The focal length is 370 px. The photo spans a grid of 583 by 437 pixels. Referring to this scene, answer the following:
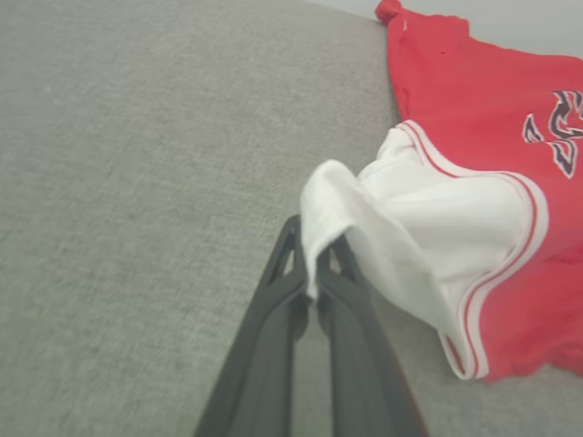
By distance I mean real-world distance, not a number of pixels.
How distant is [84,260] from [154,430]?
7.6cm

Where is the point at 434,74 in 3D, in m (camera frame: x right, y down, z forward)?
(0.118, -0.120, 0.288)

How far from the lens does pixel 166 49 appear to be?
0.268 meters

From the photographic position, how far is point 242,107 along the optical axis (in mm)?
239

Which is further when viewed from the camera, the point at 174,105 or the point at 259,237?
the point at 174,105

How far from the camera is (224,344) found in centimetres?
15.6

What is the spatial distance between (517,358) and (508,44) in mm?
555

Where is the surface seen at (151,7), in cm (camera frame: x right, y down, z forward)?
(-11.7, -17.6, 30.9)

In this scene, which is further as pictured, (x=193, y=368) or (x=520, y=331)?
(x=520, y=331)

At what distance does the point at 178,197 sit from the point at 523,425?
191 mm

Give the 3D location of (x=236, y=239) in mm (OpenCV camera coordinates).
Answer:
(-26, 10, 181)

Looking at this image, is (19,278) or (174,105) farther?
(174,105)

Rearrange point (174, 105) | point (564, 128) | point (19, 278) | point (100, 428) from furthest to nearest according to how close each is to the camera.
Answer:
1. point (564, 128)
2. point (174, 105)
3. point (19, 278)
4. point (100, 428)

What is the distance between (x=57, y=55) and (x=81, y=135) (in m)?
0.085

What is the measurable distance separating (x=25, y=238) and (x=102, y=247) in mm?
33

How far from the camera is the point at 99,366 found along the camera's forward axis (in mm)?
147

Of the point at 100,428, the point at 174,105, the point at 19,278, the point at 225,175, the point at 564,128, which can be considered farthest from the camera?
the point at 564,128

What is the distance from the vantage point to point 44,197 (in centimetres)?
18.2

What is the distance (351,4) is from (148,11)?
13.98 inches

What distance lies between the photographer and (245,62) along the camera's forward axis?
27.3 cm

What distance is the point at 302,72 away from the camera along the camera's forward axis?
27.5 cm

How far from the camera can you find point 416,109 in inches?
10.02

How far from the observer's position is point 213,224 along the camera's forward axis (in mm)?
185
